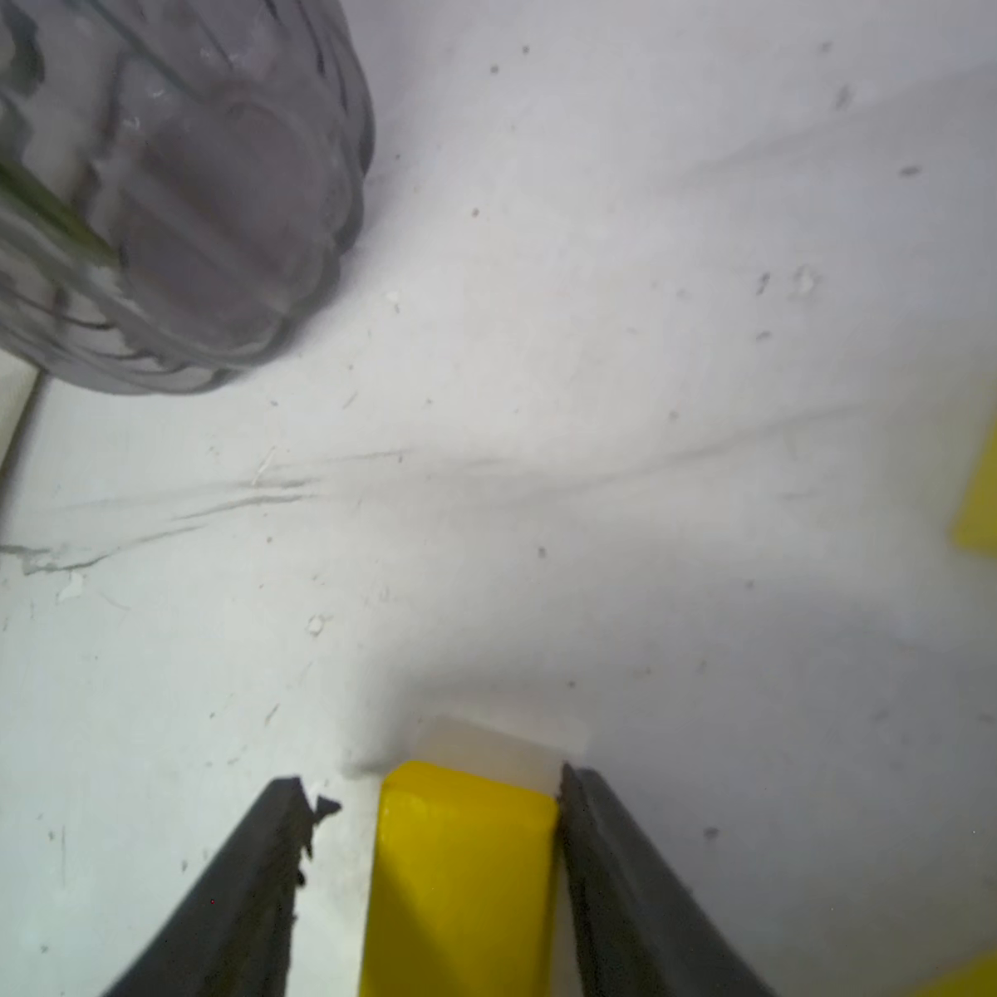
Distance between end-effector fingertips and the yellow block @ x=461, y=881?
~12 mm.
